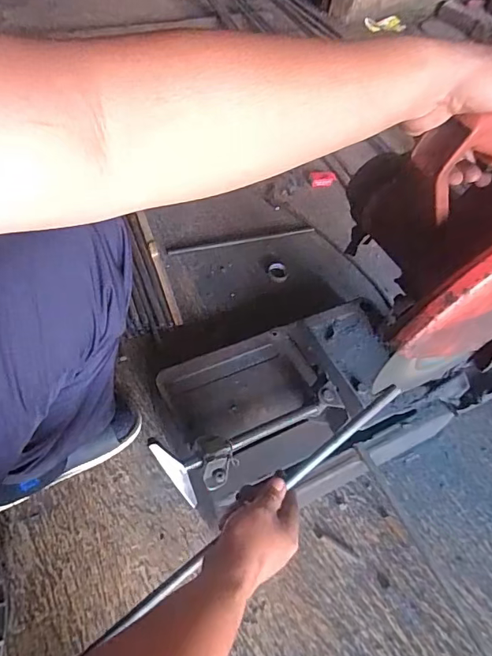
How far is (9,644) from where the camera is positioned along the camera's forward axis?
560 millimetres

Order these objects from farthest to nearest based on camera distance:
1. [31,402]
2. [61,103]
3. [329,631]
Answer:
[329,631] > [31,402] > [61,103]

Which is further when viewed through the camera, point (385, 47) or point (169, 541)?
point (169, 541)

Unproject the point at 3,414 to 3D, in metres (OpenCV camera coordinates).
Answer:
(-0.198, 0.069, 0.361)

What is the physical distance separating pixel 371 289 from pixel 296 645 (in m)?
0.64

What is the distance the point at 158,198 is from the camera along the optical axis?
0.28 m

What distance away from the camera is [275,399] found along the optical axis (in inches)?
28.91

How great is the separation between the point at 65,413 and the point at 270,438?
12.49 inches

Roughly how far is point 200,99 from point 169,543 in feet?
1.98

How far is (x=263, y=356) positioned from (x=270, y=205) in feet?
1.50

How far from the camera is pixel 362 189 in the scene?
598mm

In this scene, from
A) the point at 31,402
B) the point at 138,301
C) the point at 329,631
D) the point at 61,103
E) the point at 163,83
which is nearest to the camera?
the point at 61,103

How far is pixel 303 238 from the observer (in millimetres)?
1044

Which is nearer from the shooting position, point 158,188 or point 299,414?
point 158,188

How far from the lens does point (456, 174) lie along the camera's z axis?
410mm

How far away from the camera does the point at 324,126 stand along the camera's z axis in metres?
0.29

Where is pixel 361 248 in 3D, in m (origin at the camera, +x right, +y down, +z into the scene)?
(0.252, -0.183, 1.051)

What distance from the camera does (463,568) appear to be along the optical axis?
72.4 cm

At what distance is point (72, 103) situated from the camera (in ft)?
0.67

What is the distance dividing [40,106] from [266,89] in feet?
0.41

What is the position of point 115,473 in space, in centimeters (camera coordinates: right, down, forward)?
(-19.9, 21.5, 69.4)

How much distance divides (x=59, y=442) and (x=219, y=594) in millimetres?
272

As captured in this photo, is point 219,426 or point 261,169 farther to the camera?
point 219,426
